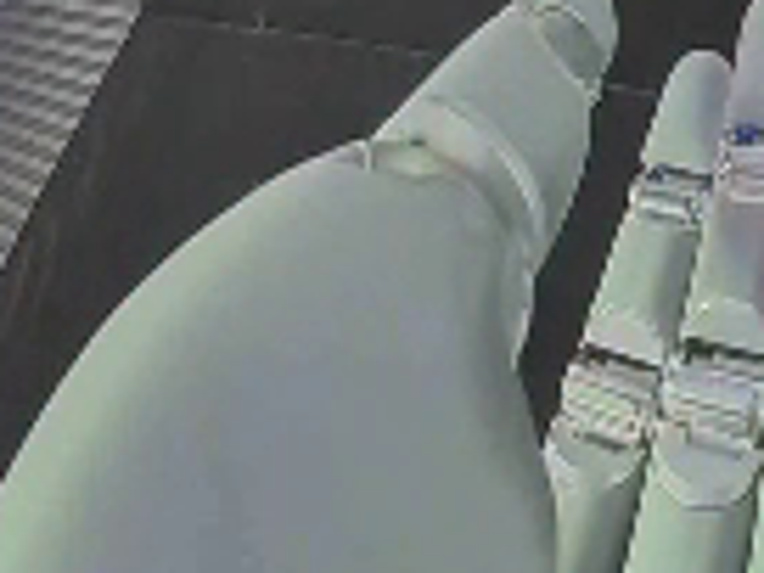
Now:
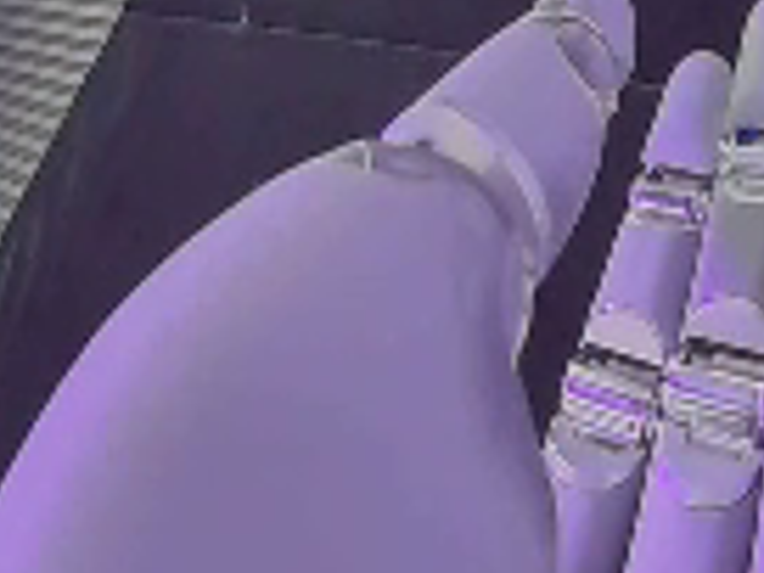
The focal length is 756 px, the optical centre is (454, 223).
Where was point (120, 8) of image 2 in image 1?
[137, 9]
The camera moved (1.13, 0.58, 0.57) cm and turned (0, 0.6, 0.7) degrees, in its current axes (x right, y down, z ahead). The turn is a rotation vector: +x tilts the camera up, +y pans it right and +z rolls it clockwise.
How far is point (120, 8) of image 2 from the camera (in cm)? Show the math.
Match in image 1: (137, 9)
Lens distortion: too large to triangulate
Estimated depth ~ 113.6 cm
